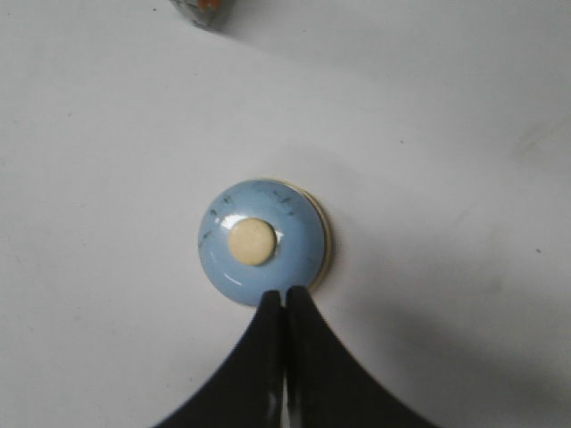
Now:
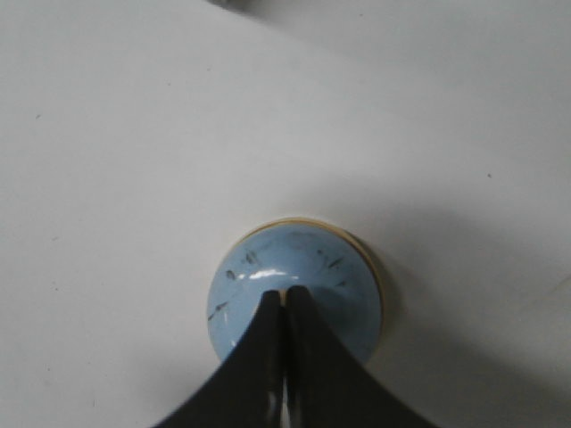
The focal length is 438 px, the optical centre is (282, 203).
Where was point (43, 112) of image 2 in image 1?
[74, 112]
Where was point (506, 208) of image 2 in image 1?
[415, 166]
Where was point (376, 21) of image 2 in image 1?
[318, 37]
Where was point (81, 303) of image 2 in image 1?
[104, 253]
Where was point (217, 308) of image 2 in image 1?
[204, 236]
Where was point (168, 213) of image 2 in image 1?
[169, 182]
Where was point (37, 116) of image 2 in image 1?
[70, 115]
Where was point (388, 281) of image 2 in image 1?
[333, 224]
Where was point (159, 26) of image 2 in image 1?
[160, 46]
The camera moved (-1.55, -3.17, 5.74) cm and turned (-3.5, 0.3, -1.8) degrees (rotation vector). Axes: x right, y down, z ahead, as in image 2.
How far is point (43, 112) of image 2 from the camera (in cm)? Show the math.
Same point in image 1: (74, 112)
Lens distortion: small
With the camera's turn undone = (74, 112) rotated by (3.5, -0.3, 1.8) degrees = (71, 77)
Disparity in y = 77 - 112 = -35 px
Pixels from centre = 77 - 203 = -126 px
Depth = (focal length × move down - pixels from centre × move ahead) / disparity = (438 × (-3.17) - (-126) × 5.74) / (-35) = (-1388.46 - (-723.24)) / (-35) = -665.22 / (-35) = 19.0 cm
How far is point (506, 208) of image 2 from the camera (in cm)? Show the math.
Same point in image 1: (415, 166)
Lens distortion: small
With the camera's turn undone = (415, 166) rotated by (3.5, -0.3, 1.8) degrees = (415, 143)
Disparity in x = 415 - 506 = -91 px
Pixels from centre = 415 - 282 = 133 px
Depth = (focal length × move right - pixels from centre × move ahead) / disparity = (438 × (-1.55) - 133 × 5.74) / (-91) = (-678.9 - 763.42) / (-91) = -1442.32 / (-91) = 15.8 cm
